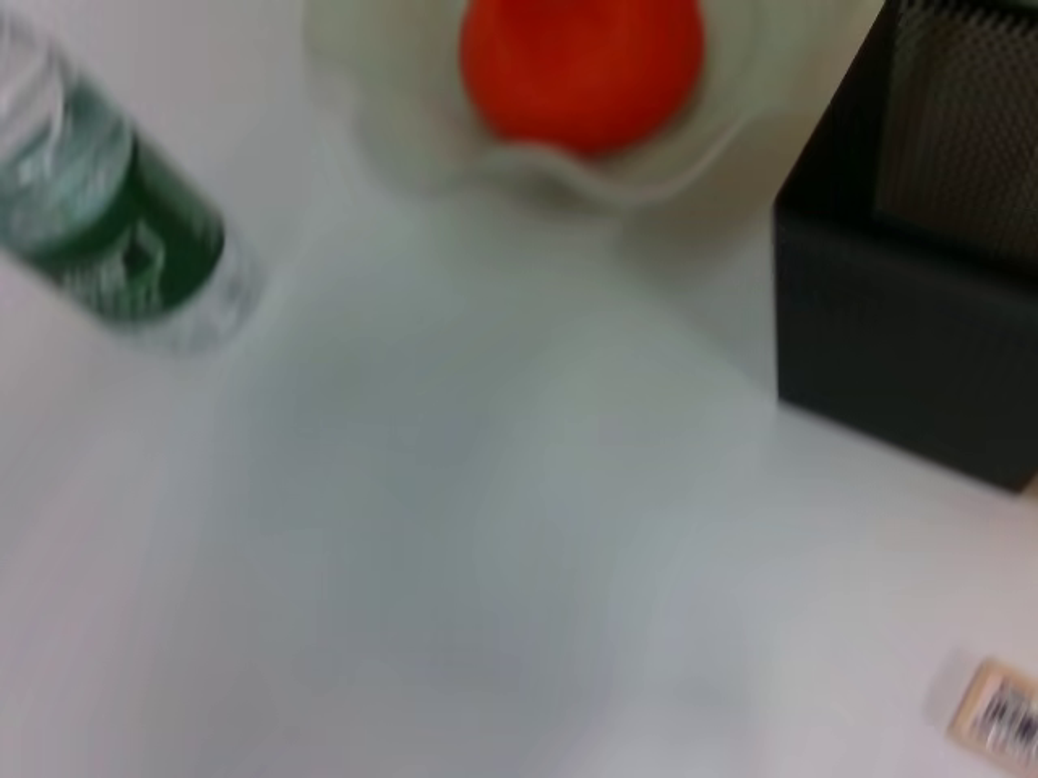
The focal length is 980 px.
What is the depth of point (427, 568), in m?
0.316
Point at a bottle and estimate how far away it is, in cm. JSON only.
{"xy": [122, 221], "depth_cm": 30.3}
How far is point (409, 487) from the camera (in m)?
0.330
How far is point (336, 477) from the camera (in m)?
0.339
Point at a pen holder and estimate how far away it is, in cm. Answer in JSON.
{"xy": [925, 276], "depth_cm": 20.1}
